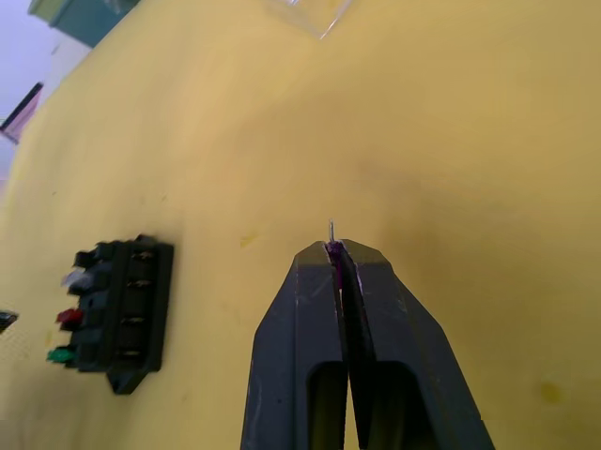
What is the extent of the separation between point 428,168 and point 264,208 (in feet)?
0.235

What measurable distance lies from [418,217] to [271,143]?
8.3 cm

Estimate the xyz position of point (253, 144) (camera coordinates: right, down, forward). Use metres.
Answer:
(-0.023, -0.037, 0.177)

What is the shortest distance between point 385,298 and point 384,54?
10.5 centimetres

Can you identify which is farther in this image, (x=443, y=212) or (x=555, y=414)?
(x=443, y=212)

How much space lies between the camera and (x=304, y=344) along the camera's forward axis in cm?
6.0

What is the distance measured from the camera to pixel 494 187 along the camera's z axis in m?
0.097

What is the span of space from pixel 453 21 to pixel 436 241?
0.253ft

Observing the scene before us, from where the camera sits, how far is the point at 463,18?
4.72 inches

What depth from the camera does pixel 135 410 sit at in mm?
174

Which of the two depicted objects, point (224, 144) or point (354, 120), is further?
point (224, 144)

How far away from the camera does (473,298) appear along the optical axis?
0.297 ft

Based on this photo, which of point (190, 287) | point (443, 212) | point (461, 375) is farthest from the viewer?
point (190, 287)

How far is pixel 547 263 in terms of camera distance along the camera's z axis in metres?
0.084

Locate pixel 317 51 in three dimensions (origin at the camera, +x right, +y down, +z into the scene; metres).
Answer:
(0.008, -0.077, 0.165)

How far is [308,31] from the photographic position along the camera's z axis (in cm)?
17.4

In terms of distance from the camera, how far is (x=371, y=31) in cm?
14.7
